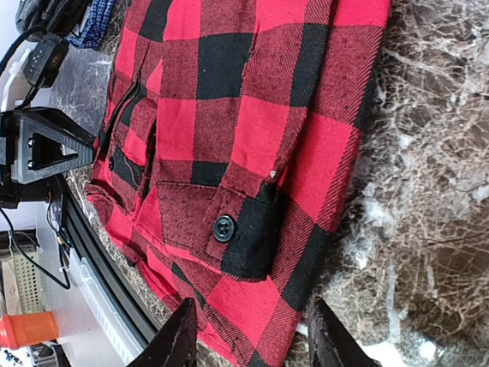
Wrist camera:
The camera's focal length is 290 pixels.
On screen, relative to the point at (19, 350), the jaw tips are higher.
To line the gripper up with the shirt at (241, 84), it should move 0.6 centimeters to the left and 6.0 centimeters up.
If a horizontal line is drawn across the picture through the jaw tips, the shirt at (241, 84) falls above it.
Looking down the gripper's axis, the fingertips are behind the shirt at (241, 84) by 8.3 centimeters.
